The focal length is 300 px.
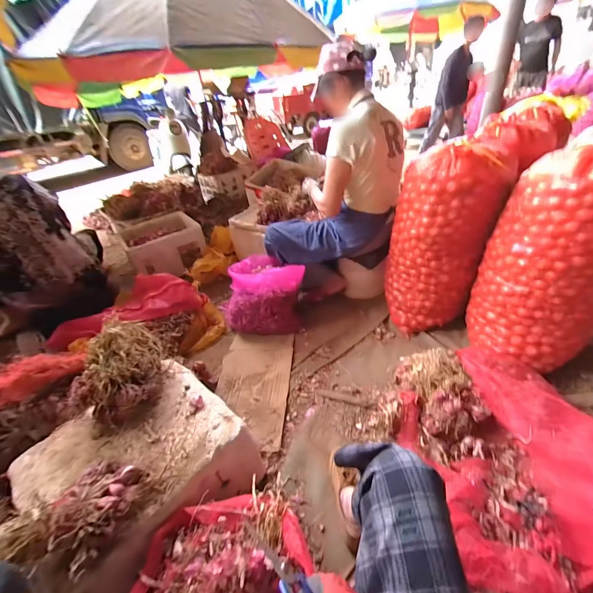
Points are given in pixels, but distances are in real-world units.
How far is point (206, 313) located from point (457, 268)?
1112 millimetres

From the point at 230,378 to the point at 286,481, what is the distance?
1.411ft

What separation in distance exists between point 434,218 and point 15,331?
155.3 centimetres

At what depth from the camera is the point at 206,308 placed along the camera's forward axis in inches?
57.61

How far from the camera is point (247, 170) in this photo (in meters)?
2.733

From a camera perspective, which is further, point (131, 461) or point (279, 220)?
point (279, 220)

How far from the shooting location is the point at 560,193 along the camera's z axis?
0.810 metres

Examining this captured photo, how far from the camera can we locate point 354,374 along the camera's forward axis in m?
1.194

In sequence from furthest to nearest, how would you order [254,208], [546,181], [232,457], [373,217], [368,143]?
[254,208] > [373,217] > [368,143] > [546,181] > [232,457]

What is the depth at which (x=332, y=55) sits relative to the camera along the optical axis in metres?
1.140

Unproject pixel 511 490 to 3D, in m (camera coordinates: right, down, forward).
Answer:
(0.584, 0.527, 0.821)

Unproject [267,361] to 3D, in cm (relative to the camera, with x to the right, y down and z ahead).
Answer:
(-12.4, 27.2, 127.0)

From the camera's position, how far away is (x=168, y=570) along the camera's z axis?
1.788 ft

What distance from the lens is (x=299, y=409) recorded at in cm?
109.2

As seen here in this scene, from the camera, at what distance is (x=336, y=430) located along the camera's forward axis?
102.4cm

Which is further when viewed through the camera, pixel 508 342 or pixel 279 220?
pixel 279 220

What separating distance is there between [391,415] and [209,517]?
585 millimetres

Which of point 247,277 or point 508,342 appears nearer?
point 508,342

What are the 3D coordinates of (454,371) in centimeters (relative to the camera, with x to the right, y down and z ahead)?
(54.1, 25.8, 103.7)

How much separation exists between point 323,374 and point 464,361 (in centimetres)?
50.9

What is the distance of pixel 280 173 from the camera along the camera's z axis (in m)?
2.233

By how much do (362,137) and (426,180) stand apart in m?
0.302

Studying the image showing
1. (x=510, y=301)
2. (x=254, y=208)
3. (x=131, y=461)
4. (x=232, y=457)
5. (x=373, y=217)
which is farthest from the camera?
(x=254, y=208)
